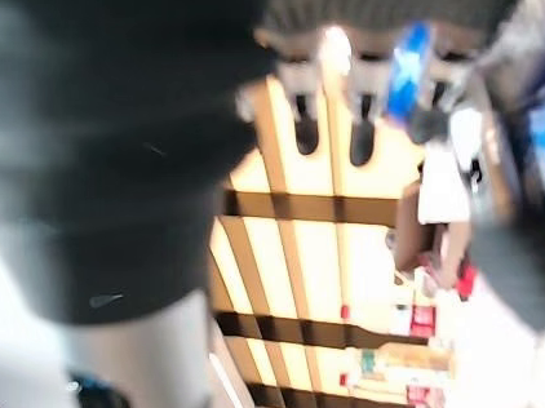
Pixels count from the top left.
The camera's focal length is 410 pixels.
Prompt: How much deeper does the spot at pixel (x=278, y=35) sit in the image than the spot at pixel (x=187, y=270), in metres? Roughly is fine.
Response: 0.03

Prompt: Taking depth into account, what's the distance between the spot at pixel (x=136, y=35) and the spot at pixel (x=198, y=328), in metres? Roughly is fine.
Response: 0.05

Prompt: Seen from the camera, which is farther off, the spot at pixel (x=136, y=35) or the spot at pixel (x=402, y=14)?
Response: spot at pixel (x=402, y=14)

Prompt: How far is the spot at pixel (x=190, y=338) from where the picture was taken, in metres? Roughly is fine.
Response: 0.07

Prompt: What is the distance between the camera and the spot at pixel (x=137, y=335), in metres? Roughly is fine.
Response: 0.07

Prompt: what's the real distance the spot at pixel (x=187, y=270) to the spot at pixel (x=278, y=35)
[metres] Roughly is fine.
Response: 0.06

